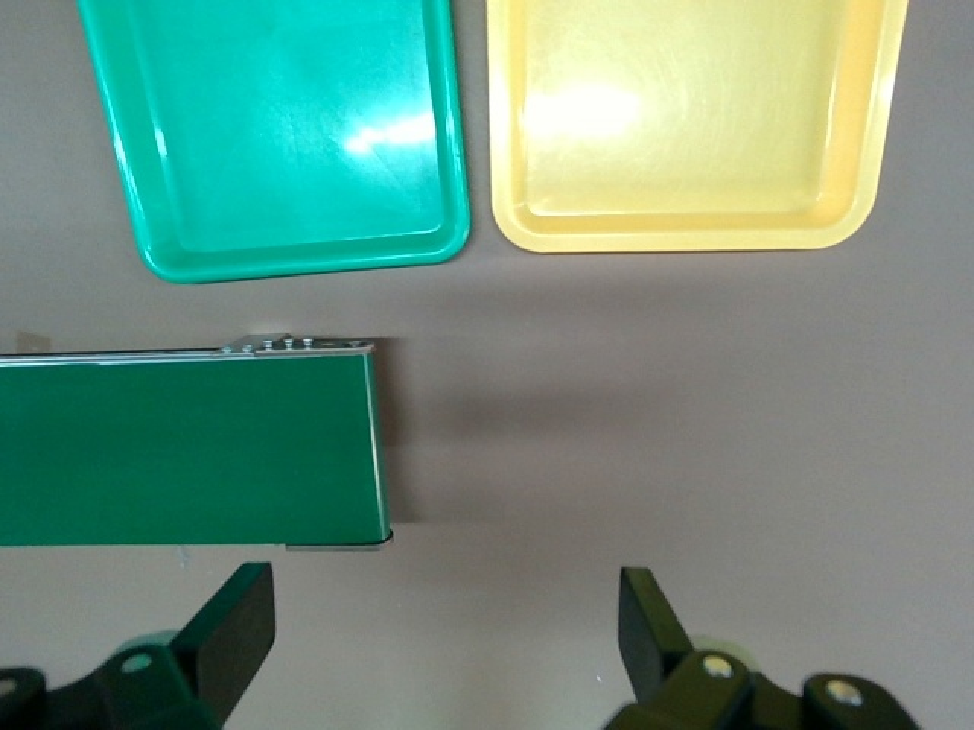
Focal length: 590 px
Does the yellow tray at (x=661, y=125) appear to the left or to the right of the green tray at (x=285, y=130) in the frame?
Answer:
right
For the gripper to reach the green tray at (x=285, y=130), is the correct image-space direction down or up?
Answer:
up
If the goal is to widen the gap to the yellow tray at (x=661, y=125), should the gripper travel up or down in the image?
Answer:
down
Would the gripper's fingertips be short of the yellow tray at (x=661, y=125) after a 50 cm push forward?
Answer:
no
